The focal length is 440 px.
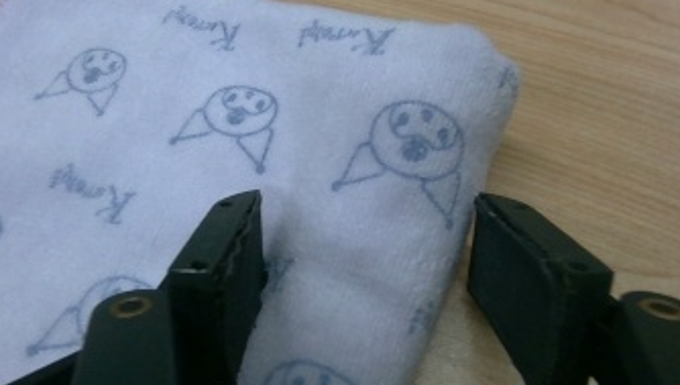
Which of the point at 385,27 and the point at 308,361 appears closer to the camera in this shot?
the point at 308,361

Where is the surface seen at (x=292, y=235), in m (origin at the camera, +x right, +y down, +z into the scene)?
(-0.010, 0.009, 0.095)

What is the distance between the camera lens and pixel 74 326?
97 mm

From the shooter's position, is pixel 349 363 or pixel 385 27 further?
pixel 385 27

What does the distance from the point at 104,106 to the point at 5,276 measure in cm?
5.2

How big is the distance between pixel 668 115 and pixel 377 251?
0.337 ft

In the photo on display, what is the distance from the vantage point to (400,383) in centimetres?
8.9

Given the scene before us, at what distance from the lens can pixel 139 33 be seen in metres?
0.14

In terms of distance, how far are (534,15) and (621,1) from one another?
0.03 meters

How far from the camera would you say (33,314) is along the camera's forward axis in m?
0.10

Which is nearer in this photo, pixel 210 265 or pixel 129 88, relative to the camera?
pixel 210 265

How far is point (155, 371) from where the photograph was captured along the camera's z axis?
2.02 inches

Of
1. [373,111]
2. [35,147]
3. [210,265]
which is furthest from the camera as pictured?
[35,147]

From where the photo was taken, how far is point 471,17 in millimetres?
159

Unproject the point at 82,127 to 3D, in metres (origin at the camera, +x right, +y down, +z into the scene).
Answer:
(-0.074, -0.019, 0.124)

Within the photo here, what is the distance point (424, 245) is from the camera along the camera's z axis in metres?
0.09

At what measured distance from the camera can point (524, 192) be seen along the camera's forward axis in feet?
0.41

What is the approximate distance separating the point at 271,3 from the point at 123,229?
0.08 metres

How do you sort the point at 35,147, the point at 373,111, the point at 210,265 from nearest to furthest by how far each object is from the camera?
the point at 210,265
the point at 373,111
the point at 35,147

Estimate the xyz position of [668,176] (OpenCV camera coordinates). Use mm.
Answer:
(89, -4, 121)

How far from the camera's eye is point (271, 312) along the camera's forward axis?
0.09 m

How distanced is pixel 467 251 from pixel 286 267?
4.4 cm

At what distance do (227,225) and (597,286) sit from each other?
60mm
